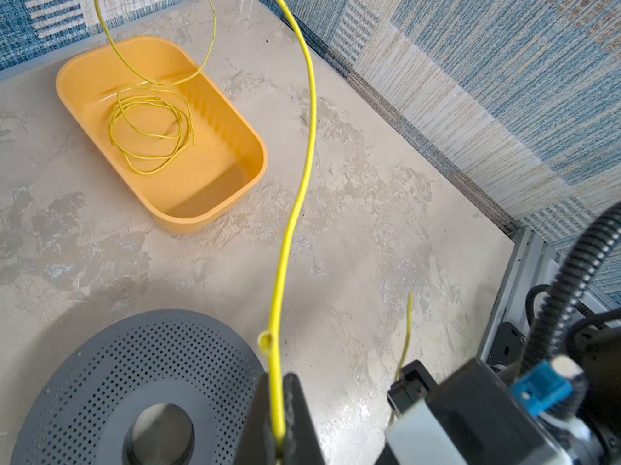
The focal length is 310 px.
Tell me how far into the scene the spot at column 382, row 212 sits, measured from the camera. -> Close to 20.2 in.
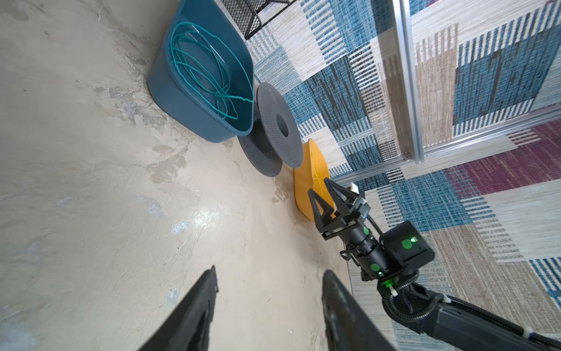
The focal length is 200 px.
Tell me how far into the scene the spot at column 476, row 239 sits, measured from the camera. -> Close to 25.6 in.
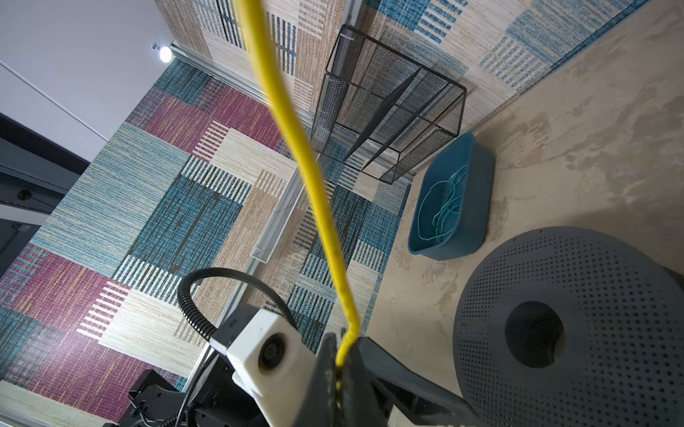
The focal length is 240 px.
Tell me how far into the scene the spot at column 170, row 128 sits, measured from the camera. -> Close to 30.8 in.
